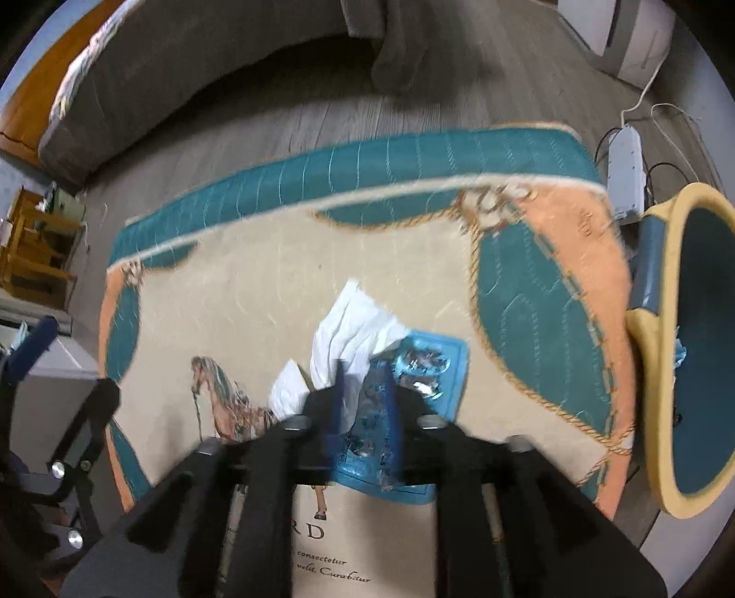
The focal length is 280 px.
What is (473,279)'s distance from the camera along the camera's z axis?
0.143m

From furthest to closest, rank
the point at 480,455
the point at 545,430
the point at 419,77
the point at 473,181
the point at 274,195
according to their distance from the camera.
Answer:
the point at 419,77
the point at 274,195
the point at 473,181
the point at 545,430
the point at 480,455

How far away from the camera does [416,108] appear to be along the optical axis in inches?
17.69

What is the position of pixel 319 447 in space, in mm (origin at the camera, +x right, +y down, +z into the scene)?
(-13, 42, 72)

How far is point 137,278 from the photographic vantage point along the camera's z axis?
0.726 feet

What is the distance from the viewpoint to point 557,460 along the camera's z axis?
10.9cm

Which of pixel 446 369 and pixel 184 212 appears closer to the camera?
pixel 446 369

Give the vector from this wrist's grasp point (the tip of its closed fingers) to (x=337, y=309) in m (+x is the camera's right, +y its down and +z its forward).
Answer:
(-0.016, -0.032, 0.029)

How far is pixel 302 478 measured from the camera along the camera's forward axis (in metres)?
0.066

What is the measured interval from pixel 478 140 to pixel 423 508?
0.225 meters

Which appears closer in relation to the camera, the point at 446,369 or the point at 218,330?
the point at 446,369

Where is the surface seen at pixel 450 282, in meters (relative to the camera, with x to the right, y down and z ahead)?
(0.047, -0.010, 0.147)

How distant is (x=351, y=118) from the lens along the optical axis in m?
0.480

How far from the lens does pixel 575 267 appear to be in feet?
0.414

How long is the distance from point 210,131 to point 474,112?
2.231ft

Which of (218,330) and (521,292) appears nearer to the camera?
(521,292)

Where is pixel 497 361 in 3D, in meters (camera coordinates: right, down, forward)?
(0.069, 0.031, 0.133)

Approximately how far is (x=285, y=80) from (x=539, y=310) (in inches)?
31.53

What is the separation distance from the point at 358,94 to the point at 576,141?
0.511 metres

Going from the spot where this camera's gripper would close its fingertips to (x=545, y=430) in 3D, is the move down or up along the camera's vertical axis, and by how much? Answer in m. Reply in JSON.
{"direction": "down", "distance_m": 0.032}

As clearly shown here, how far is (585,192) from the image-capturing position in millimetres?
128

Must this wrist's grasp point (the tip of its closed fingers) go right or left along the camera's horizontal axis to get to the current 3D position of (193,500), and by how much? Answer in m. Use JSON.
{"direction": "left", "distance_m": 0.041}

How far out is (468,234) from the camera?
14.6cm

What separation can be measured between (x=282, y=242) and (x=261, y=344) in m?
0.069

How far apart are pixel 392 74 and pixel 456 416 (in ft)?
1.964

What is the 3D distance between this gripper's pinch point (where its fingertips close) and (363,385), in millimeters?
11

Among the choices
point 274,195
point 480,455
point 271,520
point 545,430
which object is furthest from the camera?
point 274,195
